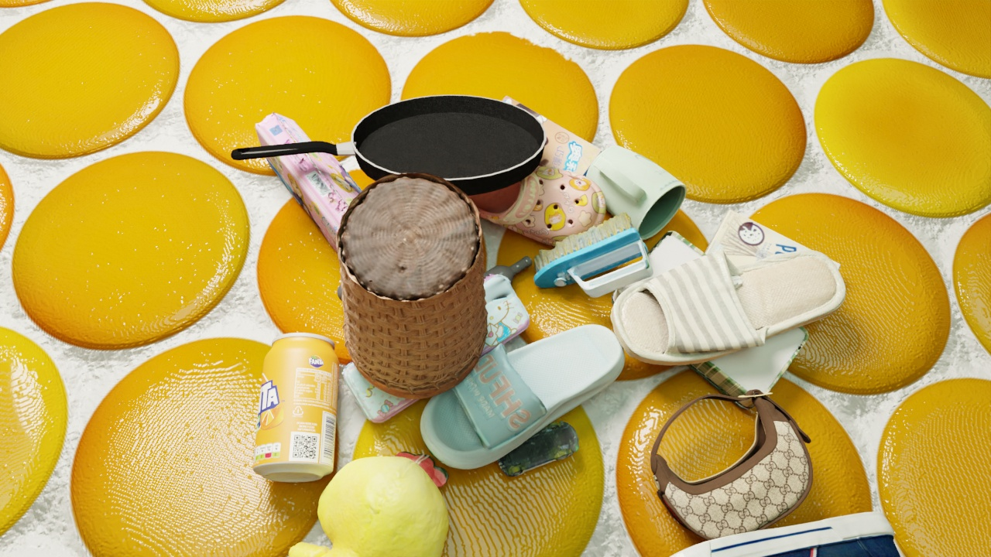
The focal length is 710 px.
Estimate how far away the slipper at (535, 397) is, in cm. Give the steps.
Edge pixels: (429, 451), (611, 330)
True size across the view ≈ 23.3 cm
Size in pixels = sqrt((611 - 429)^2 + (451 - 330)^2) = 219 px
Depth = focal length * true size / size in pixels = 710 * 23.3 / 219 = 75.5 cm
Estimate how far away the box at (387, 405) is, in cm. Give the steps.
Edge pixels: (356, 399), (518, 297)
True size across the view ≈ 21.1 cm
Size in pixels = sqrt((518 - 356)^2 + (399 - 297)^2) = 191 px
Depth = focal length * true size / size in pixels = 710 * 21.1 / 191 = 78.4 cm
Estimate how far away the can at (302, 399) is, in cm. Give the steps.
Edge pixels: (300, 333), (292, 482)
True size across the view ≈ 15.6 cm
Size in pixels = sqrt((300 - 292)^2 + (482 - 333)^2) = 149 px
Depth = focal length * true size / size in pixels = 710 * 15.6 / 149 = 74.3 cm
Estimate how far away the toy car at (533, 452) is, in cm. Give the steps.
Edge pixels: (505, 474), (574, 429)
True size across the view ≈ 8.9 cm
Size in pixels = sqrt((574 - 505)^2 + (474 - 429)^2) = 82 px
Depth = focal length * true size / size in pixels = 710 * 8.9 / 82 = 77.1 cm
